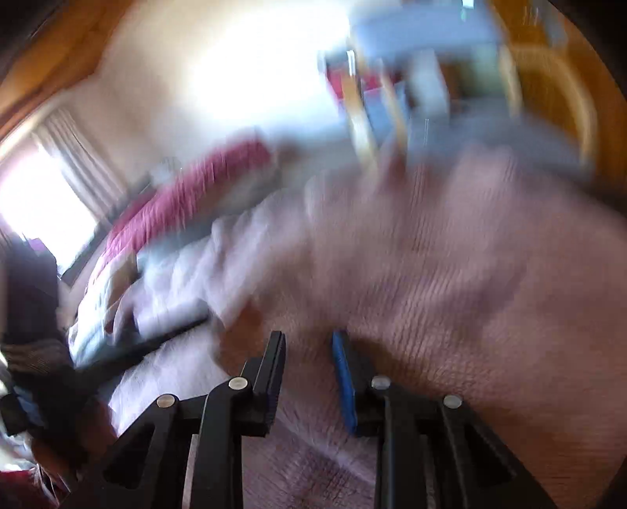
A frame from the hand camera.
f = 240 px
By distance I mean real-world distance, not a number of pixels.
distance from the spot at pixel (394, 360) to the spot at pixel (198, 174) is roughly 154.7 cm
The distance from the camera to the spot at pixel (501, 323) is 7.7 cm.
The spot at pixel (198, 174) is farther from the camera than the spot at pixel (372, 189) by 111.6 cm.
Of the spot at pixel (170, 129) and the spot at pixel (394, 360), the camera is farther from the spot at pixel (170, 129).
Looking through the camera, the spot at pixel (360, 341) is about 10.8 cm away.
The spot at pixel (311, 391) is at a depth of 10.1 cm.
